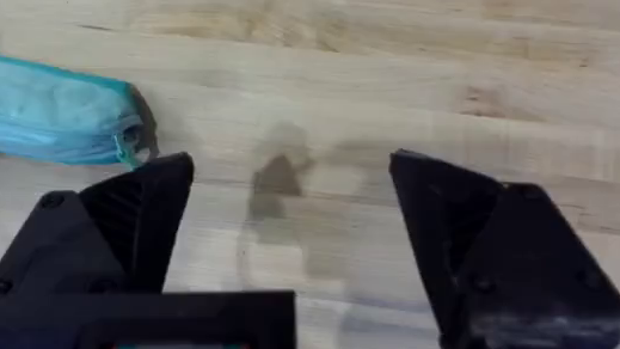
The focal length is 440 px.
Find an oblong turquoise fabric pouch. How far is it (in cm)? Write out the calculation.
Position in the image: (18, 108)
Edge pixels: (10, 153), (28, 62)
Size in pixels = sqrt((28 - 10)**2 + (153 - 62)**2) = 93 px
Actual size ~ 8.1 cm
Depth = focal length * actual size / size in pixels = 440 * 8.1 / 93 = 38.3 cm
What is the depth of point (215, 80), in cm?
41.1
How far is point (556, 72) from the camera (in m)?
0.398
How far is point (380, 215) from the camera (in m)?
0.393
